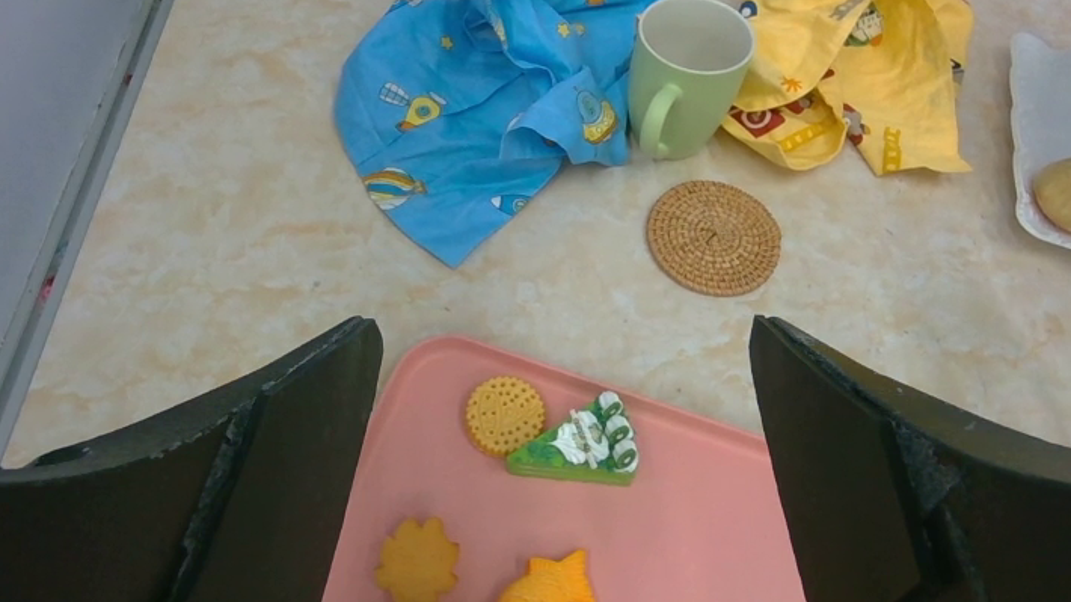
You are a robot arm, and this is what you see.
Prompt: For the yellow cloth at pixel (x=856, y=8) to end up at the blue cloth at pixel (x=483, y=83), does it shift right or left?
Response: left

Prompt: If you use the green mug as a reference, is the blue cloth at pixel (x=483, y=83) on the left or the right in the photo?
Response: left

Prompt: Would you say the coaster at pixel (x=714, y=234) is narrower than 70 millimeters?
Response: no

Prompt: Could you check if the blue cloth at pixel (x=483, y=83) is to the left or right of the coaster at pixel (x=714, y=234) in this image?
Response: left

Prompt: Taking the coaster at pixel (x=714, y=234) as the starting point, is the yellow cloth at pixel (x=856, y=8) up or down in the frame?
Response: up

